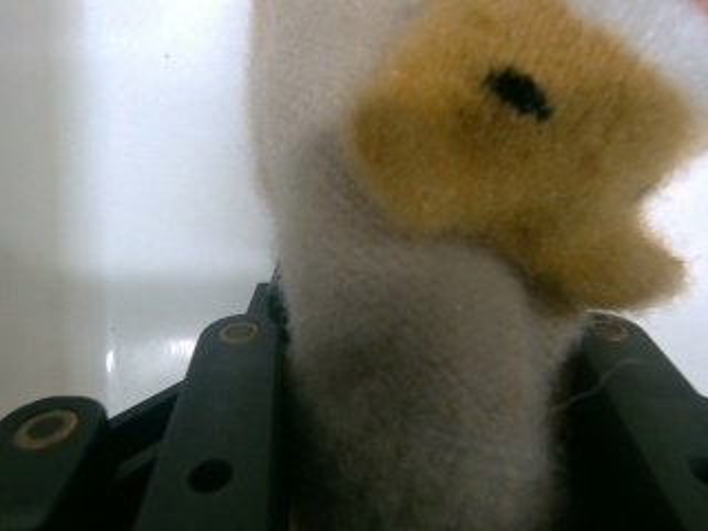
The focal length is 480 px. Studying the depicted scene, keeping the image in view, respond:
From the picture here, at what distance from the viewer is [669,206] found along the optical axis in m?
0.132

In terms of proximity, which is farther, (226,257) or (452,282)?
(226,257)

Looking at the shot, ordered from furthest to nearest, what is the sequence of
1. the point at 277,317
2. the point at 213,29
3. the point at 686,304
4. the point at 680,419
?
1. the point at 686,304
2. the point at 213,29
3. the point at 277,317
4. the point at 680,419

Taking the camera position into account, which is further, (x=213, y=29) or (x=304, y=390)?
(x=213, y=29)

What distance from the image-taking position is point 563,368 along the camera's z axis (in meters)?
0.071

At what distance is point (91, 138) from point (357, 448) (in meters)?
0.098

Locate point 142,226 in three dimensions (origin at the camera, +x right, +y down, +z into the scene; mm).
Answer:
(-53, -10, 121)

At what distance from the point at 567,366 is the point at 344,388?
34 mm

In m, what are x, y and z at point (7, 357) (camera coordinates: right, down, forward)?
(-0.087, 0.023, 0.122)

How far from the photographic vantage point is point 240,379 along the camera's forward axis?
6.9 centimetres

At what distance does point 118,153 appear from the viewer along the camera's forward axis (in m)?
0.118

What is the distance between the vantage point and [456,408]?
2.48 inches

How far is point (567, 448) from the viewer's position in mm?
68

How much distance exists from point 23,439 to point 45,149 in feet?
0.267

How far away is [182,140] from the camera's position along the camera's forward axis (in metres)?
0.118

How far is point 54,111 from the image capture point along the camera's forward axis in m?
0.114

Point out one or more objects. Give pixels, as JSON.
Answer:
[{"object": "toy", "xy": [448, 255]}]

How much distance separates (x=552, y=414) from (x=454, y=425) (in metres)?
0.016
